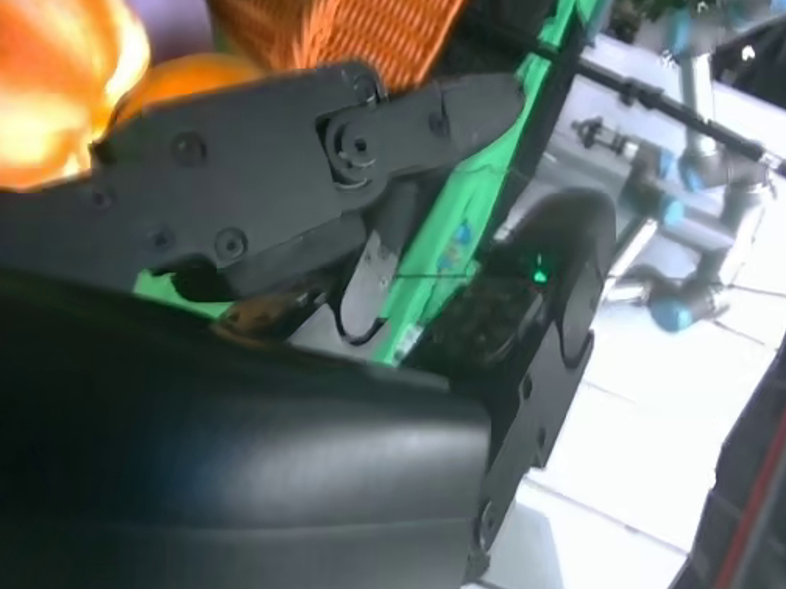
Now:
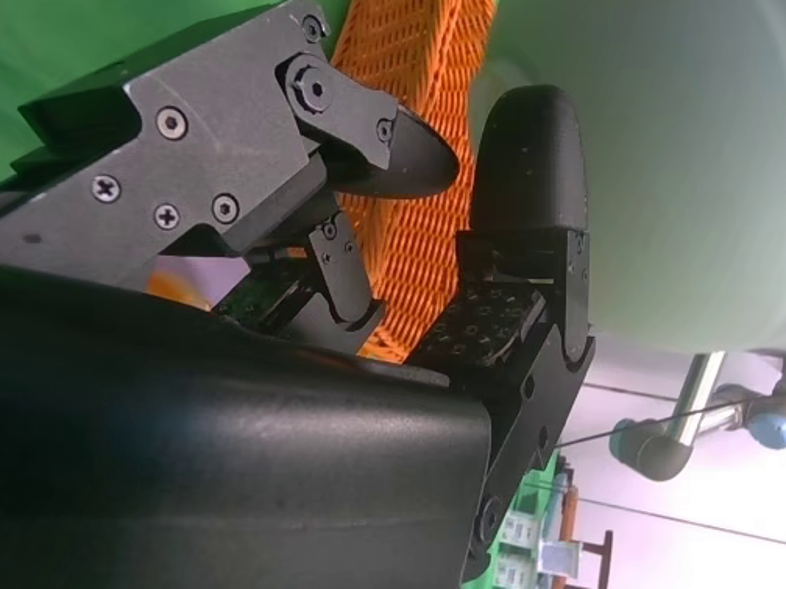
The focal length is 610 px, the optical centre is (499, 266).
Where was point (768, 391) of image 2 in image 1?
[679, 278]
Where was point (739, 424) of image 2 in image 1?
[644, 302]
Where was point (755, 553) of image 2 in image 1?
[621, 413]
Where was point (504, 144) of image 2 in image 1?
moved
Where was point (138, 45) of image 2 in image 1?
out of view
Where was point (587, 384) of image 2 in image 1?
hidden
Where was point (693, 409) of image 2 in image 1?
[607, 277]
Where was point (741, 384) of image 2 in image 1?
[657, 267]
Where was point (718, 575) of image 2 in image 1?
[583, 424]
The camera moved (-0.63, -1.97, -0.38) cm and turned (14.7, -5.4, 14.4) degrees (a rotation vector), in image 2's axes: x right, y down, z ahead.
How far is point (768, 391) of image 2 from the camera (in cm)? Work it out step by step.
In image 1: (679, 278)
Lens distortion: small
Corrected for the turn = (679, 278) rotated by (-14.7, 5.4, -14.4) degrees = (767, 384)
Shift in y = 384 - 391 = -7 px, too small to triangulate
Depth by eye ~ 164.8 cm
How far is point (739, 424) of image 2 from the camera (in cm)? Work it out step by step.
In image 1: (644, 302)
Lens distortion: small
Corrected for the turn = (644, 302) rotated by (-14.7, 5.4, -14.4) degrees = (739, 418)
Shift in y = 418 - 424 = -6 px, too small to triangulate
Depth by eye ~ 159.4 cm
